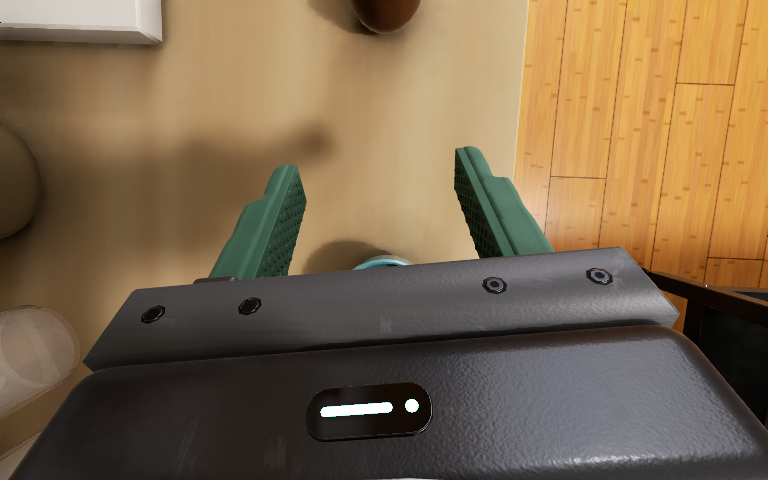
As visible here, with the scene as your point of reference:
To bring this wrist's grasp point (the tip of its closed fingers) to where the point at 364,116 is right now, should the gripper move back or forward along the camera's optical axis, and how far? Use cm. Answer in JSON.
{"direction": "forward", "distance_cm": 9.6}

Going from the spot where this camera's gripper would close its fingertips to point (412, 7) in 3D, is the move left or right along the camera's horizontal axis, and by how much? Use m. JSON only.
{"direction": "right", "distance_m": 0.020}

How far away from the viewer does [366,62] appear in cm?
25.3

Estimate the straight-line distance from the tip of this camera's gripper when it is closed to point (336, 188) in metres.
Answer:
0.109

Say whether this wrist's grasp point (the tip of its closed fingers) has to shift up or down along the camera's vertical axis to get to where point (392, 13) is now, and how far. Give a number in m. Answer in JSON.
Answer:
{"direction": "up", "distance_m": 0.106}

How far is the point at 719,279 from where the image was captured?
1020mm

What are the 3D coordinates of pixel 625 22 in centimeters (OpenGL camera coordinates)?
(64.1, 57.7, -94.3)

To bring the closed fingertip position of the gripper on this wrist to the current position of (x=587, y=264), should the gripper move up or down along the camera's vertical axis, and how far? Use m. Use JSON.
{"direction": "down", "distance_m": 0.034}

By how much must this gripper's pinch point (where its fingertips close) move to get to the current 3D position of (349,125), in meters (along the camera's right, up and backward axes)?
(-0.022, 0.054, -0.097)

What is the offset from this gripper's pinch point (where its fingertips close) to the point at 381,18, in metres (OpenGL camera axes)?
(0.001, 0.105, -0.055)

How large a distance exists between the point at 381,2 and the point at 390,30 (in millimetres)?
29

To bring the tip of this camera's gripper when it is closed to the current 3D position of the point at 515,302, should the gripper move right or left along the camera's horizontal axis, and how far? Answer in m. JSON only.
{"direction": "right", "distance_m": 0.028}

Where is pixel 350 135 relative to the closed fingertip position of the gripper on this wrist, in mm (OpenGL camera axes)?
(-22, 47, -98)

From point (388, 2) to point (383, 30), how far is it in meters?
0.029

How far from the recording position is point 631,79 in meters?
0.960

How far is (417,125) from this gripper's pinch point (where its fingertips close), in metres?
0.113

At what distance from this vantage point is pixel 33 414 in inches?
11.61

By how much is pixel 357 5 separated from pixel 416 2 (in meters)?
0.036

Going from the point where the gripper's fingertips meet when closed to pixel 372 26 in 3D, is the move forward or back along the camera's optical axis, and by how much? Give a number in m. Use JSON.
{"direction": "forward", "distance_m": 0.066}

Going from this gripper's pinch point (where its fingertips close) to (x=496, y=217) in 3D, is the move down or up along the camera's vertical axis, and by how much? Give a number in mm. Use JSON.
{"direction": "down", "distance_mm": 22}
